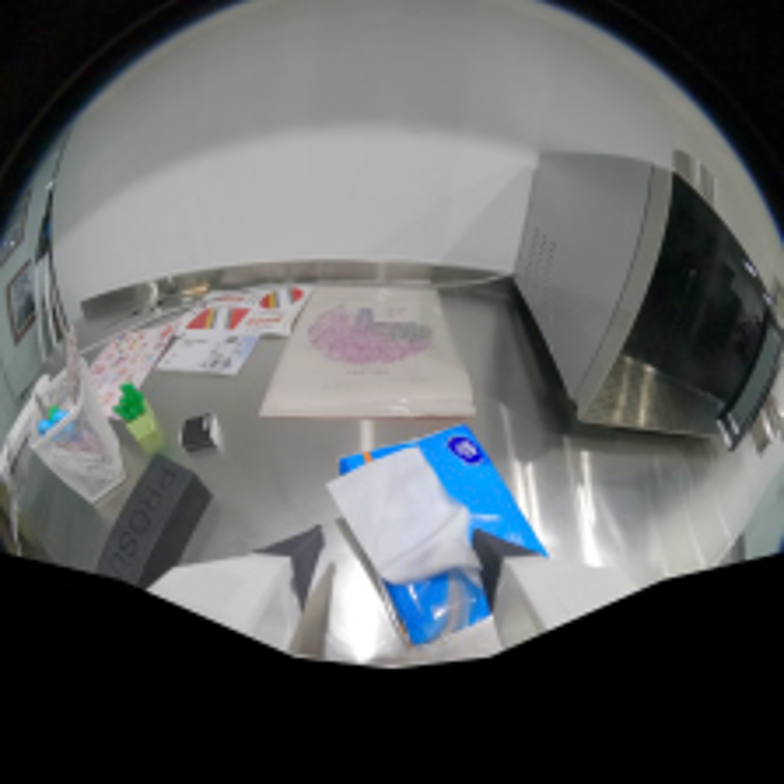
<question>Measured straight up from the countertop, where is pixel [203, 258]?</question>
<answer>6 cm</answer>
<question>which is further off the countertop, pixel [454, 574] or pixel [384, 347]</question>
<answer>Pixel [454, 574]</answer>
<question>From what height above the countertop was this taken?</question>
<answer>23 cm</answer>
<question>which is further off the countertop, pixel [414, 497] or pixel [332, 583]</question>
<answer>Pixel [414, 497]</answer>
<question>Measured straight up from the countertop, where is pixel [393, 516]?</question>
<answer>6 cm</answer>
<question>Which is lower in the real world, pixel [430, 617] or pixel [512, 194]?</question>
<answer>Pixel [430, 617]</answer>
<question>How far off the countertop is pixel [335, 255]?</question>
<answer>5 cm</answer>
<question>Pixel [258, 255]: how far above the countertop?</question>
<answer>5 cm</answer>
